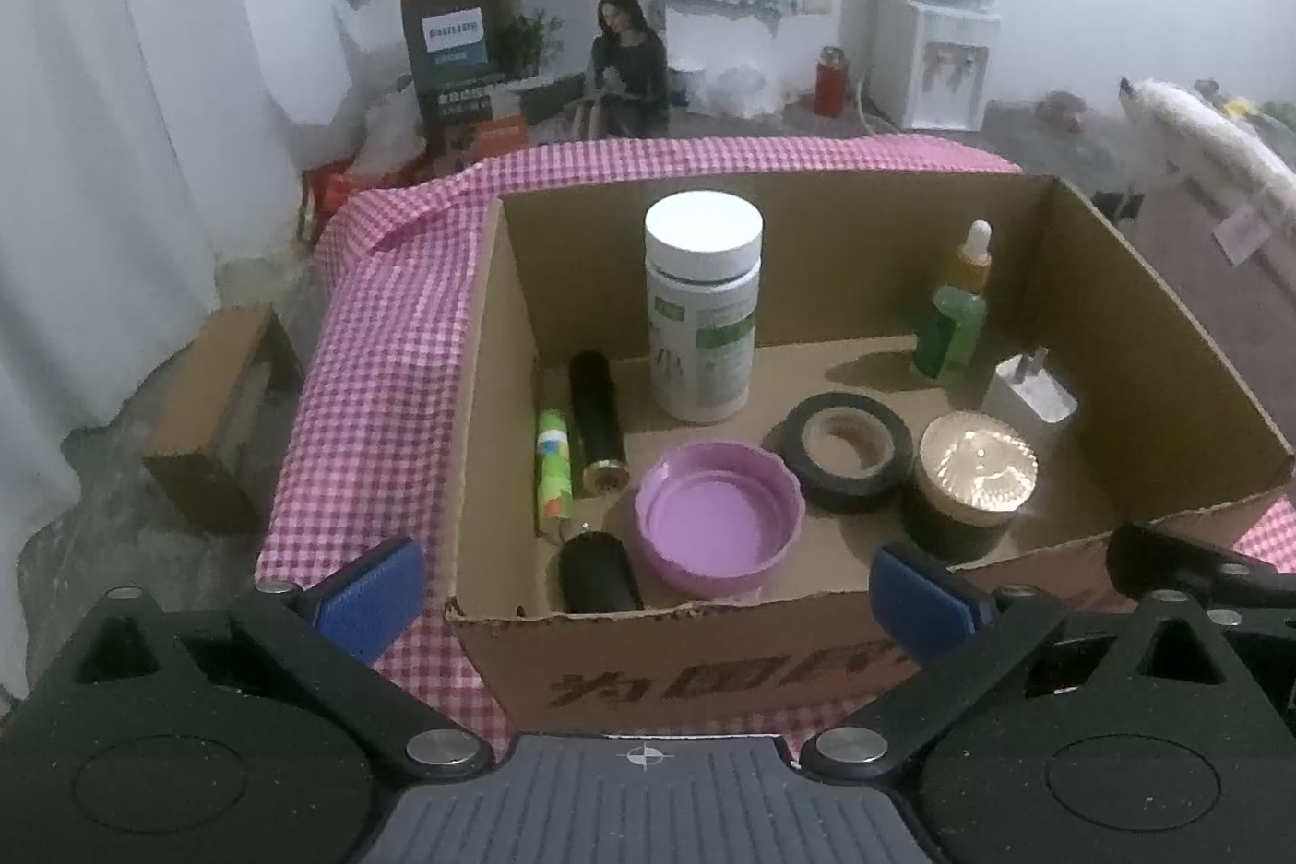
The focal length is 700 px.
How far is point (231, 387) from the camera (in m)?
0.795
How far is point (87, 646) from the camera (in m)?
0.063
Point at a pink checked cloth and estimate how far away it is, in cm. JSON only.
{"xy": [370, 366], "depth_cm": 38.3}
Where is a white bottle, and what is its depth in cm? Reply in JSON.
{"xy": [703, 320], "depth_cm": 30.1}
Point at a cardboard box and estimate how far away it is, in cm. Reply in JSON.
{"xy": [875, 662], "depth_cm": 21.6}
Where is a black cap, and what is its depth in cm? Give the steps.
Position in the image: (598, 576)
Edges: (558, 574), (632, 569)
Apparent size = √((632 − 558)² + (574 − 569)²) = 74 px
Actual size ≈ 3.1 cm
Distance = focal length × actual size ÷ apparent size = 700 × 3.1 ÷ 74 = 29.3 cm
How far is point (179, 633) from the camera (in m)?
0.073
